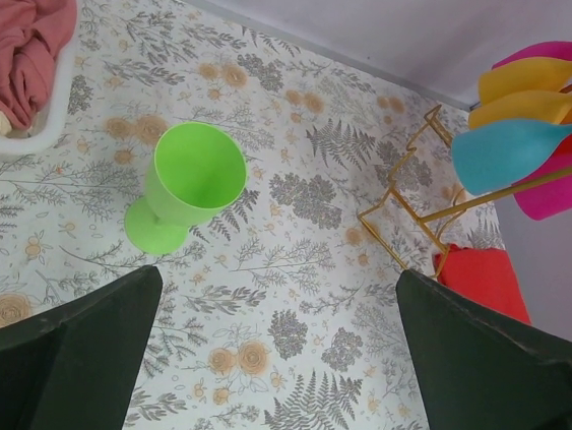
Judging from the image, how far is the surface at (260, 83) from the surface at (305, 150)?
~12.9 cm
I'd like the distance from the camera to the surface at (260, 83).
~63.5 cm
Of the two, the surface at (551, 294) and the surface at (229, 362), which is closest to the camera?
the surface at (229, 362)
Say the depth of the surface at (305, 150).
~63.4 cm
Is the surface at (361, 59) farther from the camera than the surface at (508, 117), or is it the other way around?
the surface at (361, 59)
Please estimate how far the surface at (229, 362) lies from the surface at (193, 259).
~13.0 cm
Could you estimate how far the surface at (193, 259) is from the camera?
~48.1 cm
